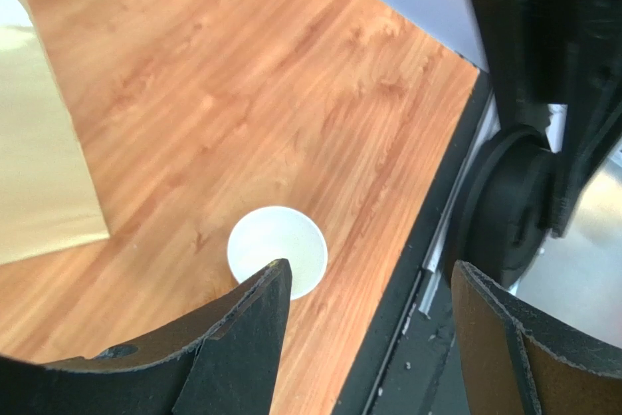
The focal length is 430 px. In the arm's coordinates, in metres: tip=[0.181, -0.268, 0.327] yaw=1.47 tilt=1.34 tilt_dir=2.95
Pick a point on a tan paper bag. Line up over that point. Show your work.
Tan paper bag: at (1, 154)
Where the gripper would land: (247, 369)
Error right in the image ≈ -0.177 m
Error up in the image ≈ 0.092 m
Image right, in the arm's axes = (cos(yaw), sin(yaw)) = (cos(1.47), sin(1.47)) = (0.101, 0.995)
Image up, in the arm's axes = (-sin(yaw), cos(yaw)) = (-0.995, 0.101)
Move = error right * image right + error up * image up = -0.177 * (0.101, 0.995) + 0.092 * (-0.995, 0.101) = (-0.109, -0.167) m
New position = tip + move = (0.181, -0.268) + (-0.109, -0.167) = (0.072, -0.435) m
Distance to move = sqrt((-0.109)^2 + (-0.167)^2) = 0.199 m
Already lined up (within 0.02 m)? 0.199 >= 0.02, so no
